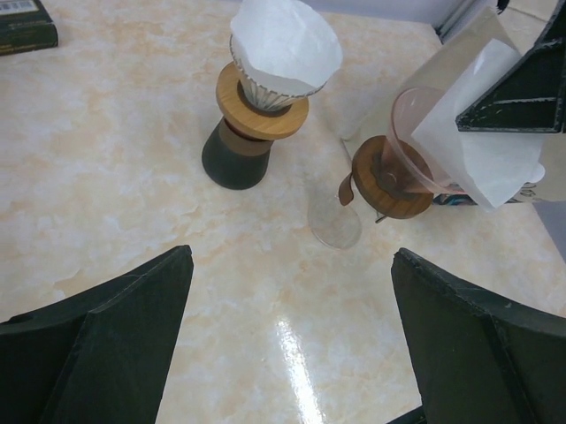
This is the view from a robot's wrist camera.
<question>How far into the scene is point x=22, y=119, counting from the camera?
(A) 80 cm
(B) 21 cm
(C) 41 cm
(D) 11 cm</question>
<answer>C</answer>
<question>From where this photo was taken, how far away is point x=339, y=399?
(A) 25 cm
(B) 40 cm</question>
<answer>B</answer>
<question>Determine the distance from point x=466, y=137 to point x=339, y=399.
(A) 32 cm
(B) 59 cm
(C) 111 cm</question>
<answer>A</answer>
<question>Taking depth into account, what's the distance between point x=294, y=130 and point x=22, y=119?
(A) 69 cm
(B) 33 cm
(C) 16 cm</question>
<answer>B</answer>
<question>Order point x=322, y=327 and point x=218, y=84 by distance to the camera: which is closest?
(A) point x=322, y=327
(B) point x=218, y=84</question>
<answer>B</answer>
